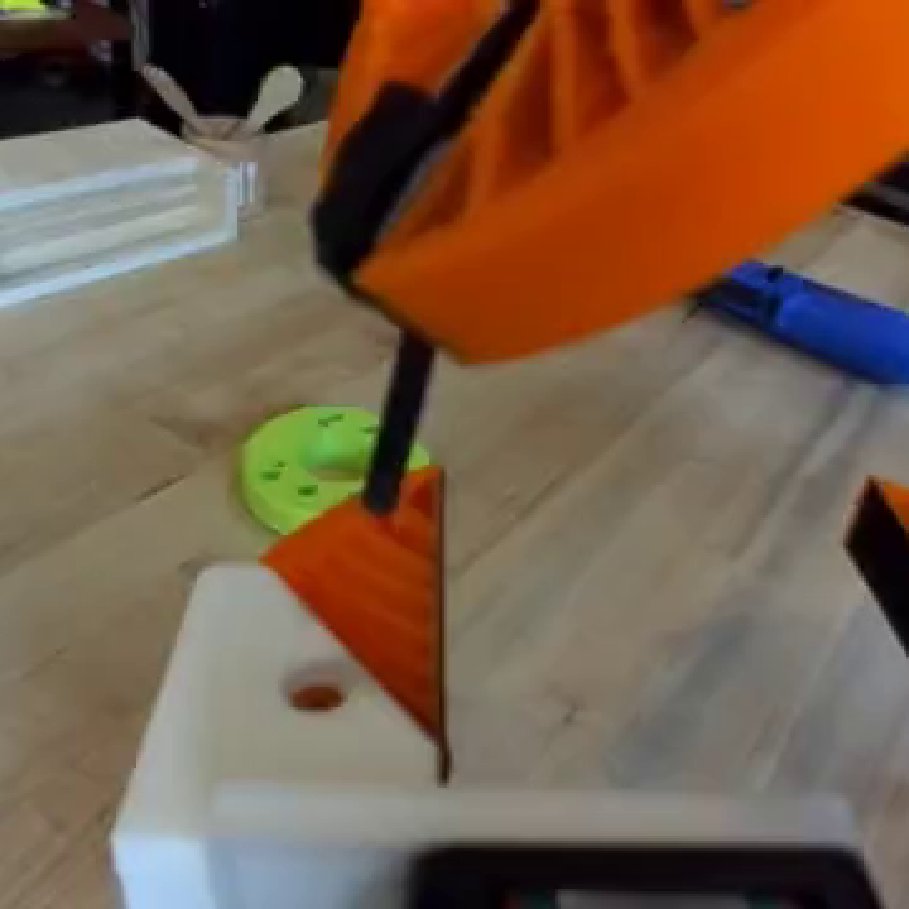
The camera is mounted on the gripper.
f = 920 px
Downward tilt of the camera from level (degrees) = 36
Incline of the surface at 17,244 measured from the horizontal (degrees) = 68
